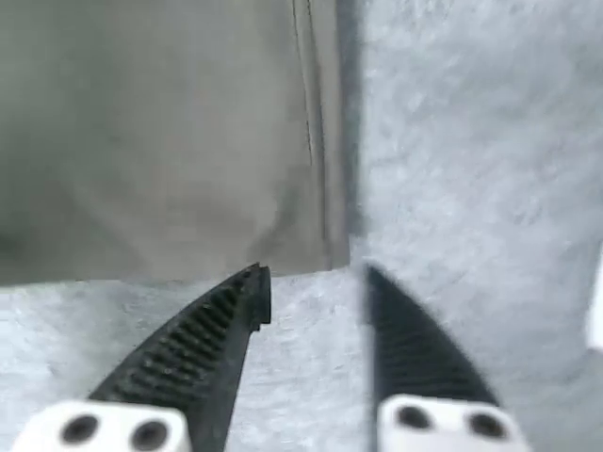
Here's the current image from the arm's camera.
Question: Distance of pixel (x=437, y=105) from the lens?
Answer: 185 millimeters

Question: What's the camera depth reading for pixel (x=146, y=266)?
Answer: 222 millimeters

Question: how far away is pixel (x=268, y=29) from the camera in this shot
Answer: 185 millimeters

